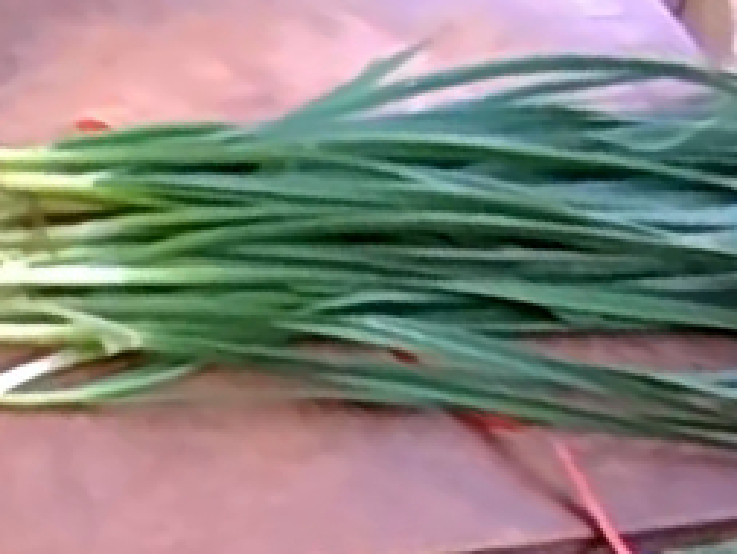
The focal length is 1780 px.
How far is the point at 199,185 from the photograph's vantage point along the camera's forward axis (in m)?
0.697

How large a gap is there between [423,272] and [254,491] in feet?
0.382

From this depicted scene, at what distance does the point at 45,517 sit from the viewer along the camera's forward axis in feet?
2.013

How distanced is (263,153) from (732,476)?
216 mm

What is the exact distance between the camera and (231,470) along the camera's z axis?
2.122 feet

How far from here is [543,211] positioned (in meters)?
0.723

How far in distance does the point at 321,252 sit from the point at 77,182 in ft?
0.325

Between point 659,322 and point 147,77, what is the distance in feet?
0.862

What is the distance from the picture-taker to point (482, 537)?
637 millimetres

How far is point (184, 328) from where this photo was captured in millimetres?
668

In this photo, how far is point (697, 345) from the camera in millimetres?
730

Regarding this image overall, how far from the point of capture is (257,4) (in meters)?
0.888

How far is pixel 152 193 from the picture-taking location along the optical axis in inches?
27.21

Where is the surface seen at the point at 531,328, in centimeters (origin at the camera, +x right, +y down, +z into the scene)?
(6.3, 2.0, 71.3)

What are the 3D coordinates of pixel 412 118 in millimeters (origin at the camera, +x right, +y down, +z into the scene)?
(17, -65, 747)

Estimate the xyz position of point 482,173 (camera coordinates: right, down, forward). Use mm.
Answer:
(44, -41, 728)

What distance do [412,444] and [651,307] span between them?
119 mm
